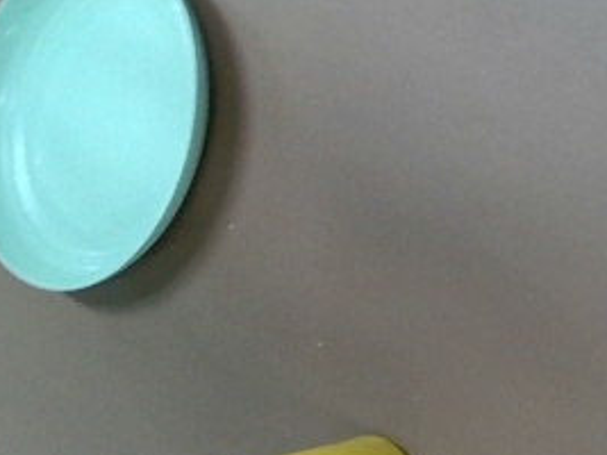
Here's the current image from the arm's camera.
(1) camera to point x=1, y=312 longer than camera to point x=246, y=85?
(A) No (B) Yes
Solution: B
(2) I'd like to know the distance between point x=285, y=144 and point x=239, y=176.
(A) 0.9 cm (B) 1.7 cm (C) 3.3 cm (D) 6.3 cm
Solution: C
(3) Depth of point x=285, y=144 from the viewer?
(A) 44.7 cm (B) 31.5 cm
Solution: A
